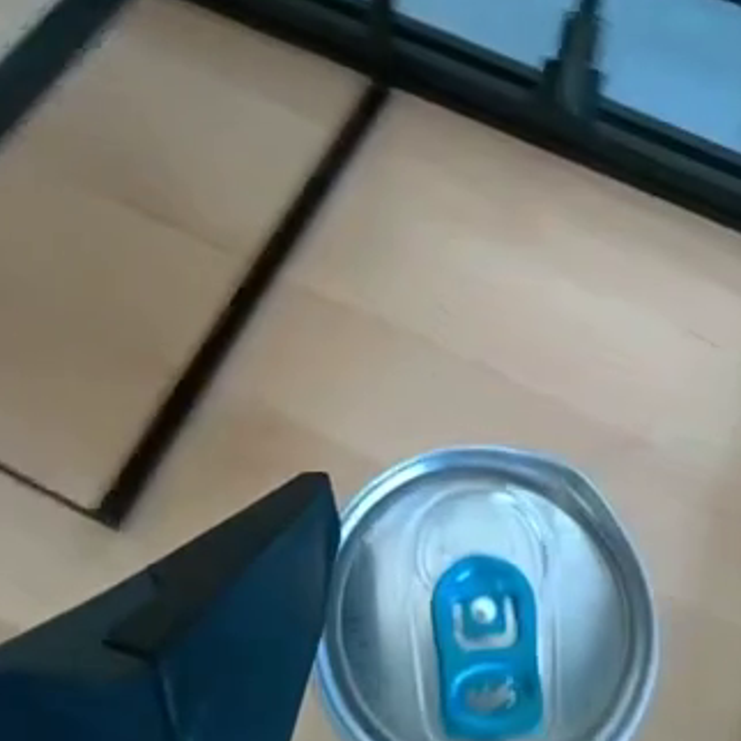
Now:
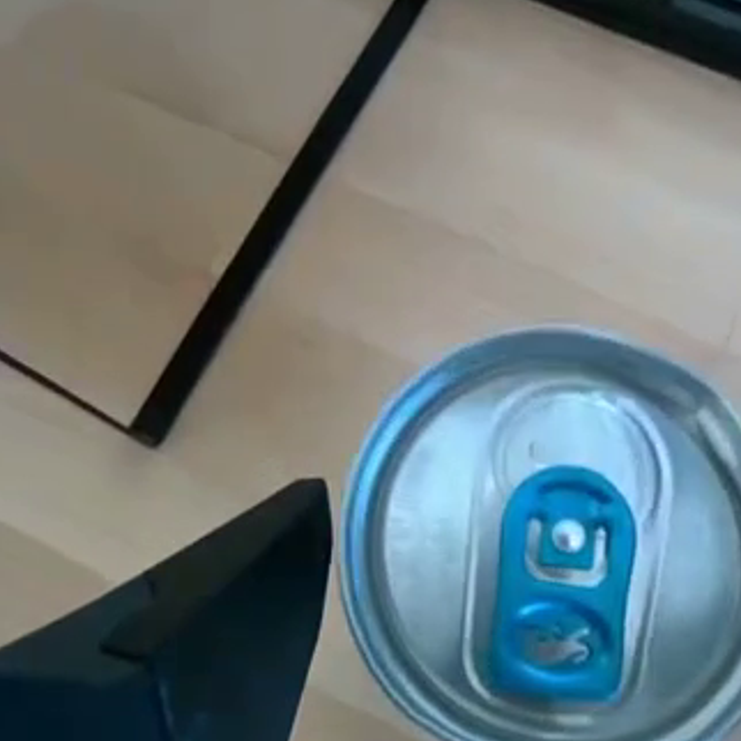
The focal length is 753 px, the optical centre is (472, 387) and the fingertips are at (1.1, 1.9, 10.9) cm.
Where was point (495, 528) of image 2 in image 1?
[426, 611]
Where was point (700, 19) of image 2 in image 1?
[620, 146]
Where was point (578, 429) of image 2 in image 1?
[480, 524]
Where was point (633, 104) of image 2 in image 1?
[558, 214]
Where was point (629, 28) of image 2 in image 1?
[556, 147]
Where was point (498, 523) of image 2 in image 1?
[428, 607]
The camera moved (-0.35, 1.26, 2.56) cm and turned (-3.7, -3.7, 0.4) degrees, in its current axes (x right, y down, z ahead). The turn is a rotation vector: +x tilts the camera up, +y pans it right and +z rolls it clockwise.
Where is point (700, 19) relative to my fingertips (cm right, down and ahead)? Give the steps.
In image 1: (620, 146)
Lens distortion: small
Without the rotation = (620, 146) rotated by (3.7, 3.7, -0.4) degrees = (673, 86)
Disparity in y = 86 - 19 = 67 px
Pixels from centre = 86 - 387 = -301 px
Depth = (focal length × move down - pixels from centre × move ahead) / disparity = (753 × 1.26 - (-301) × 2.56) / 67 = (948.78 - (-770.56)) / 67 = 1719.34 / 67 = 25.7 cm
Right of the camera ≈ 7.9 cm
Down from the camera ≈ -12.7 cm
From the fingertips = (right, down, depth) - fingertips = (7.9, -12.7, 25.7) - (1.1, 1.9, 10.9) = (6.8, -14.6, 14.8) cm
If I closed now, would that point be between the fingertips? no
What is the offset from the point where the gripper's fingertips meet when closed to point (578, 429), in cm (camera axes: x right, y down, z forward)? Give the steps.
In image 1: (480, 524)
Lens distortion: small
Without the rotation = (480, 524) rotated by (3.7, 3.7, -0.4) degrees = (529, 474)
Disparity in x = 529 - 578 = -49 px
Pixels from centre = 529 - 472 = 57 px
Depth = (focal length × move right - pixels from centre × move ahead) / disparity = (753 × (-0.35) - 57 × 2.56) / (-49) = (-263.55 - 145.92) / (-49) = -409.47 / (-49) = 8.4 cm
Right of the camera = (x - centre x) × depth / focal length = (578 - 472) × 8.4 / 753 = 1.2 cm
Down from the camera = (y - centre y) × depth / focal length = (429 - 387) × 8.4 / 753 = 0.5 cm
From the fingertips = (right, down, depth) - fingertips = (1.2, 0.5, 8.4) - (1.1, 1.9, 10.9) = (0.1, -1.4, -2.5) cm
If I closed now, would that point be between the fingertips? no
